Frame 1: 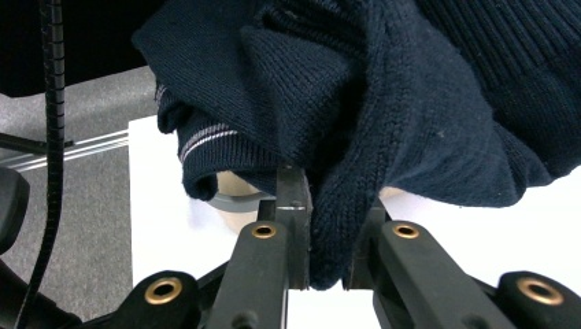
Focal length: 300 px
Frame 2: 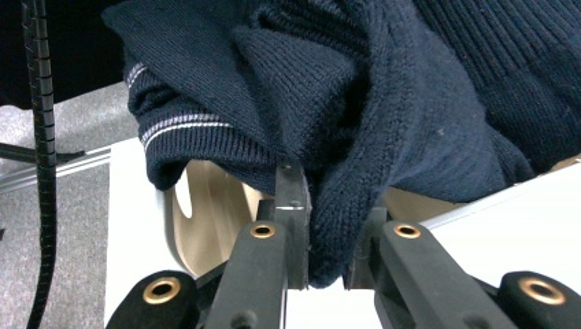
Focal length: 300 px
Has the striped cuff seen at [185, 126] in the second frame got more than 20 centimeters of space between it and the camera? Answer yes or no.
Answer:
No.
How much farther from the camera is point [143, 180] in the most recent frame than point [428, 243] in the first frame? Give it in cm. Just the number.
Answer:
18.4
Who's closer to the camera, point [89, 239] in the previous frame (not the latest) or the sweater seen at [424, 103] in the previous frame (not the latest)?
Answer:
sweater seen at [424, 103] in the previous frame (not the latest)
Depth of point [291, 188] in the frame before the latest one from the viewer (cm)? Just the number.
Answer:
8.7
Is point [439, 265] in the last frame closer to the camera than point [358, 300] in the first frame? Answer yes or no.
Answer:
Yes.
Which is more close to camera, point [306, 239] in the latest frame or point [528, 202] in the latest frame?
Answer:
point [306, 239] in the latest frame
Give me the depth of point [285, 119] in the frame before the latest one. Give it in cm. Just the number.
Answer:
8.9
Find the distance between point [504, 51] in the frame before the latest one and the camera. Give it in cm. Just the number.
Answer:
10.8
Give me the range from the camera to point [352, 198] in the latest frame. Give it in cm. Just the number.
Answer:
7.7
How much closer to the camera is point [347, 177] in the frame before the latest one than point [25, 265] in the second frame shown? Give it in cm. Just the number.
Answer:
83.8
